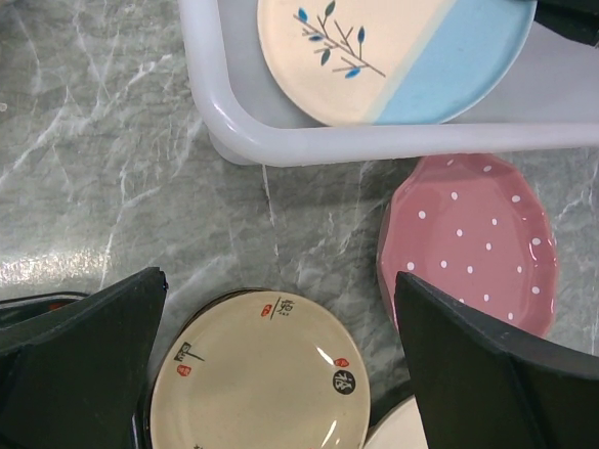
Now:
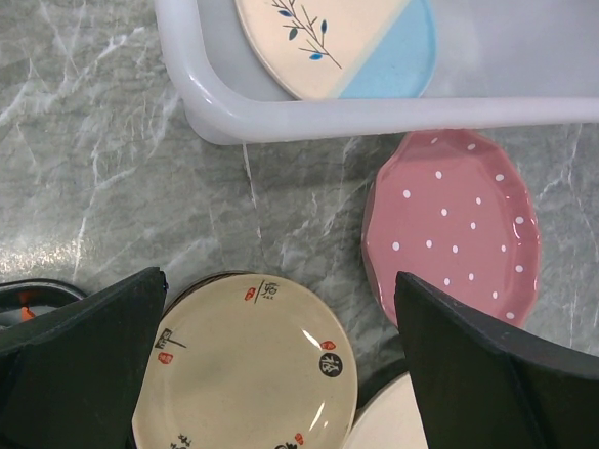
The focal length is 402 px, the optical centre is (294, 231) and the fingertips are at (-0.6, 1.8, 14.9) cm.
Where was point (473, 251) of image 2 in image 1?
[489, 271]
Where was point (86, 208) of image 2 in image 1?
[113, 224]
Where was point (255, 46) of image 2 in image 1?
[277, 77]
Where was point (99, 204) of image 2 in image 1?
[126, 221]
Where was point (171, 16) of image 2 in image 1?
[198, 48]
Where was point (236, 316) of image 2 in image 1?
[252, 331]
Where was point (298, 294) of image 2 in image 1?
[313, 311]
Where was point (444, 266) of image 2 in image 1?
[459, 286]
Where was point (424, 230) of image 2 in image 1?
[439, 250]
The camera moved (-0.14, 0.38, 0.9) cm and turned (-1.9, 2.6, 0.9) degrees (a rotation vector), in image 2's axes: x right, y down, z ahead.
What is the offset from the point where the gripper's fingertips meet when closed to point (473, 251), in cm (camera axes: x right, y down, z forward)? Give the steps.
Same point in image 1: (489, 271)
Lens distortion: small
With the camera's turn undone = (489, 271) rotated by (1.9, -2.6, -0.9) degrees = (467, 254)
Disparity in x = 467 - 473 = -6 px, too small to triangulate
Depth ≈ 34.4 cm
Right of the camera = (x - centre x) · depth / focal length = (473 - 294) · 34.4 / 402 = 15.3 cm
Down from the camera = (y - centre y) · depth / focal length = (251 - 231) · 34.4 / 402 = 1.7 cm
Offset = (right, down, depth) - fingertips = (15.3, 1.7, 34.4) - (-0.6, 1.8, 14.9) = (15.9, -0.1, 19.5) cm
Between the fingers? no
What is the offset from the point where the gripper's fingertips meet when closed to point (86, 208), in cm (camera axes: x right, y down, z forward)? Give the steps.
Same point in image 1: (113, 224)
Lens distortion: small
With the camera's turn undone = (113, 224) rotated by (1.9, -2.6, -0.9) degrees = (90, 213)
Disparity in y = 213 - 208 = 5 px, too small to triangulate
Depth ≈ 26.6 cm
Right of the camera ≈ -13.9 cm
Down from the camera ≈ -1.6 cm
Offset = (right, down, depth) - fingertips = (-13.9, -1.6, 26.6) - (-0.6, 1.8, 14.9) = (-13.3, -3.4, 11.7) cm
Between the fingers? no
